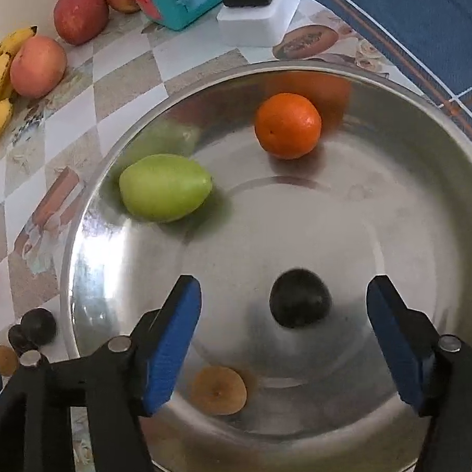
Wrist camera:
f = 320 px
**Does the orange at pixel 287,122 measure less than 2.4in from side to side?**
Yes.

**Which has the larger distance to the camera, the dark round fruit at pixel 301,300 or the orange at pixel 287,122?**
The orange.

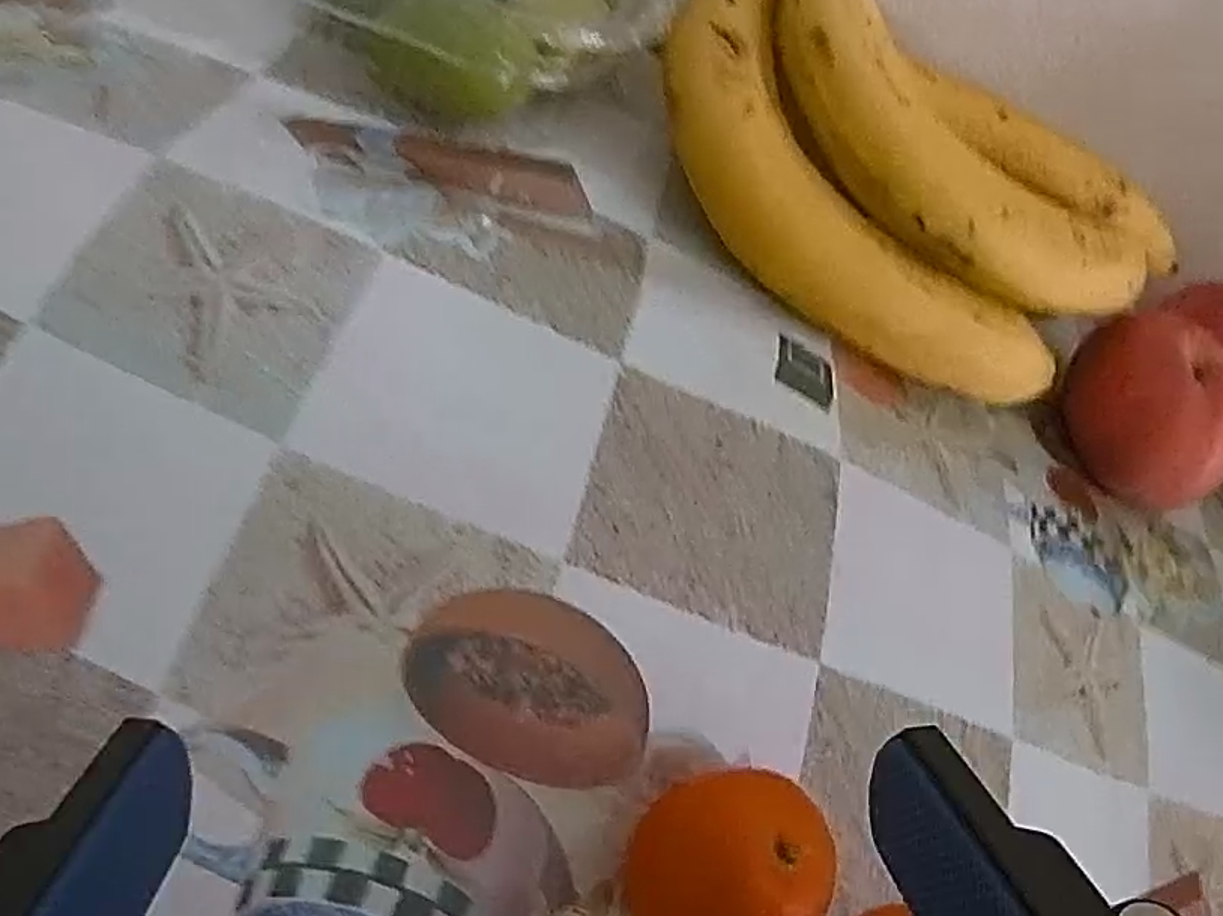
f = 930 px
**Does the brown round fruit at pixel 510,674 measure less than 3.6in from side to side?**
Yes.

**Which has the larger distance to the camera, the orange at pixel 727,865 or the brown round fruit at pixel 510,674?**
The brown round fruit.

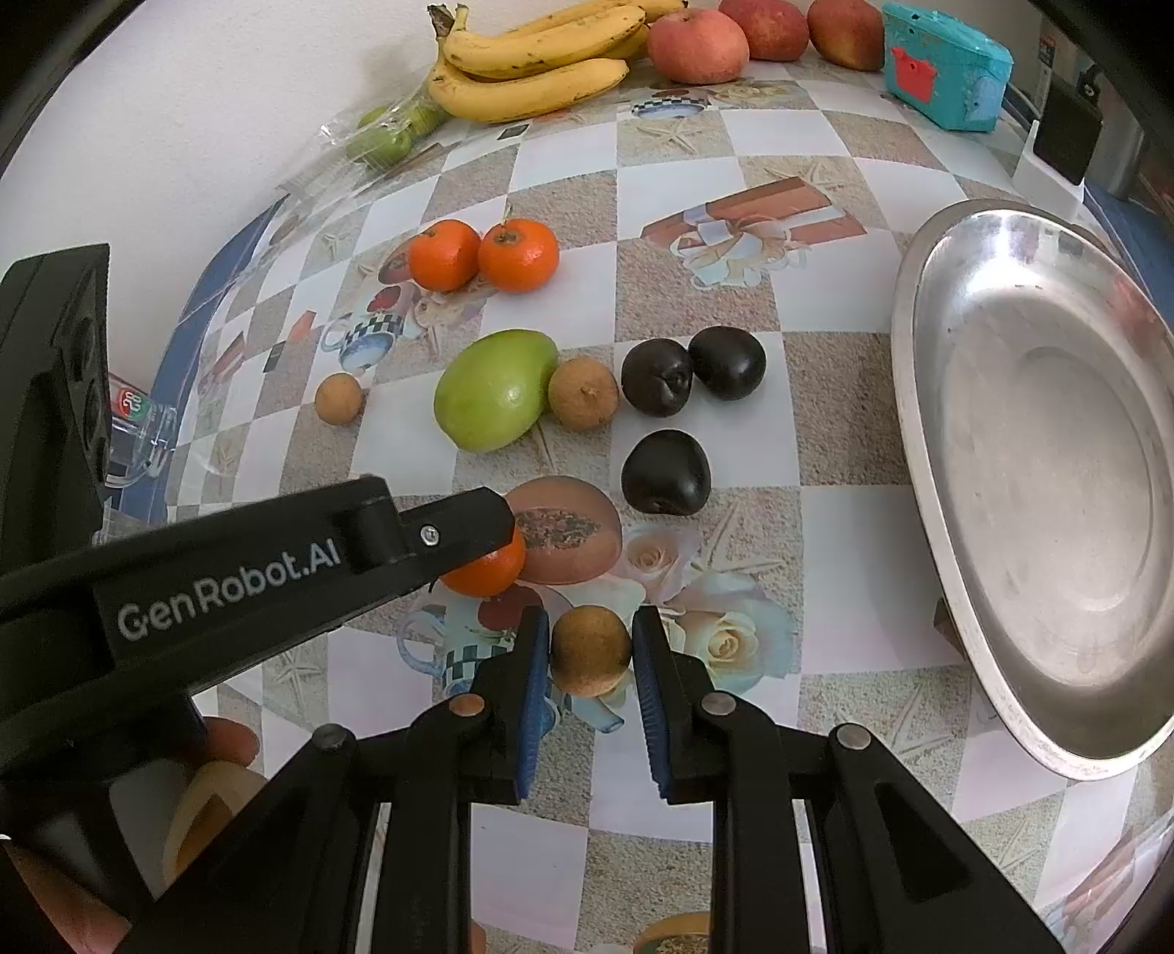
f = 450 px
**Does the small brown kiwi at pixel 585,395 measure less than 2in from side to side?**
Yes.

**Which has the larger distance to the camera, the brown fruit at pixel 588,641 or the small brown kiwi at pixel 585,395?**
The small brown kiwi.

